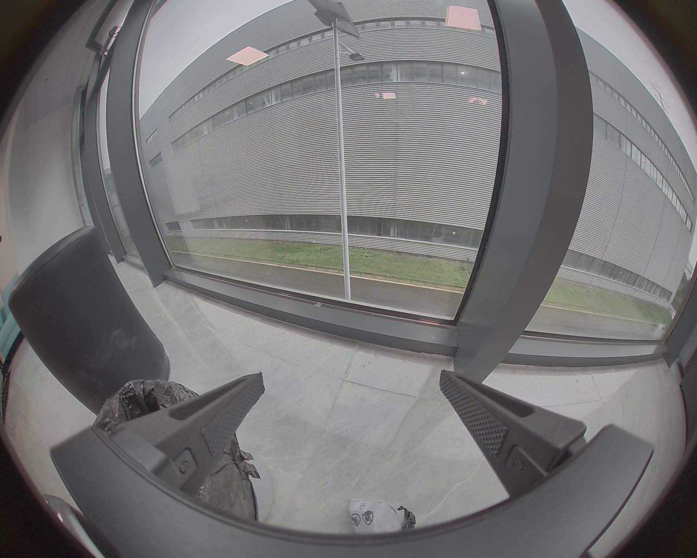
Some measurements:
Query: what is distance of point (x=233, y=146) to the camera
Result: Approximately 40.8 cm.
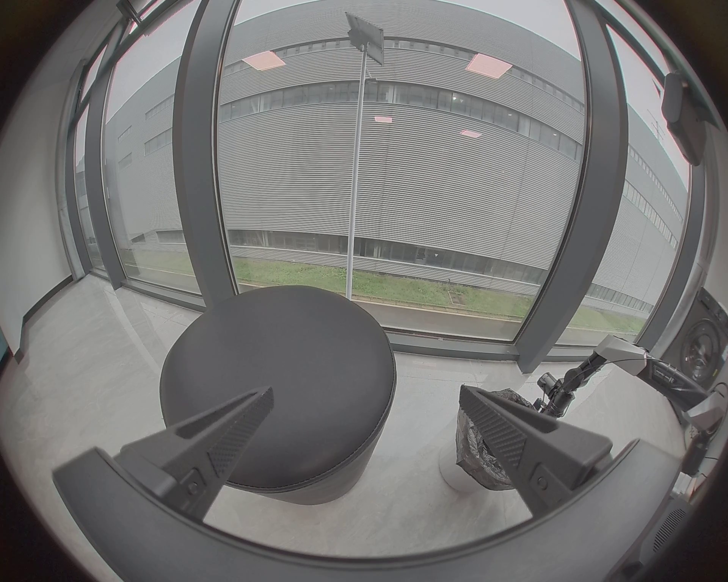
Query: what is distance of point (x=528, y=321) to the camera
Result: Approximately 72.2 cm.
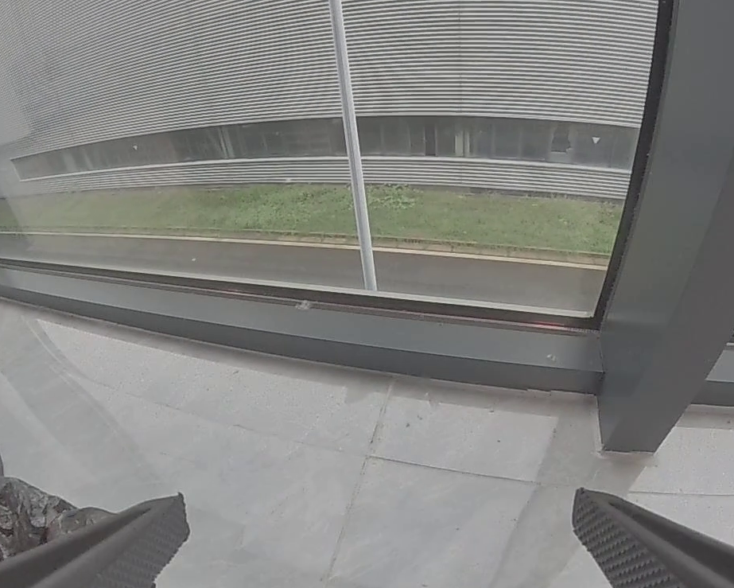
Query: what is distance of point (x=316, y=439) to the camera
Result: Approximately 47.7 cm.
